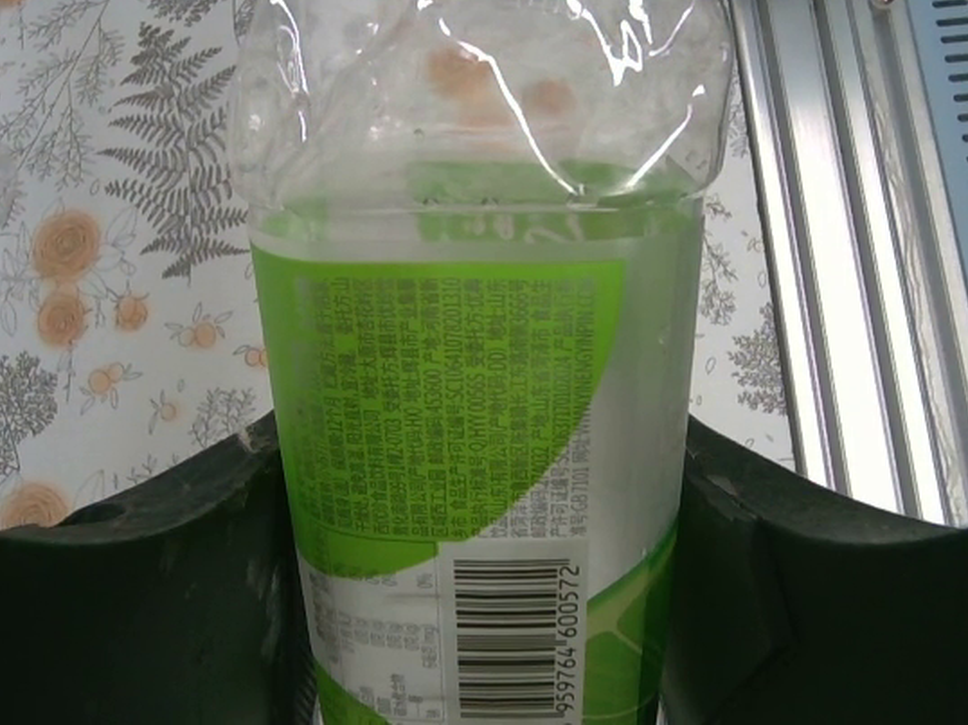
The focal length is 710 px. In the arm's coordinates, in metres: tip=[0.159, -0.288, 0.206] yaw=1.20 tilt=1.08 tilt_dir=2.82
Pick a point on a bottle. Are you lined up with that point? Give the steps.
Bottle: pixel (483, 78)
Going straight down, the gripper lands at: (484, 383)
Offset right in the image ≈ 0.010 m
Offset up in the image ≈ 0.022 m
Image right, in the arm's axes = (cos(yaw), sin(yaw)) = (cos(1.20), sin(1.20)) = (0.362, 0.932)
Image up, in the arm's axes = (-sin(yaw), cos(yaw)) = (-0.932, 0.362)
Move = offset right * image right + offset up * image up = 0.010 * (0.362, 0.932) + 0.022 * (-0.932, 0.362) = (-0.017, 0.017) m
Goal = tip + move = (0.159, -0.288) + (-0.017, 0.017) = (0.142, -0.271) m
Length of the move = sqrt((-0.017)^2 + 0.017^2) = 0.024 m
Lined up (within 0.02 m)? 0.024 >= 0.02, so no
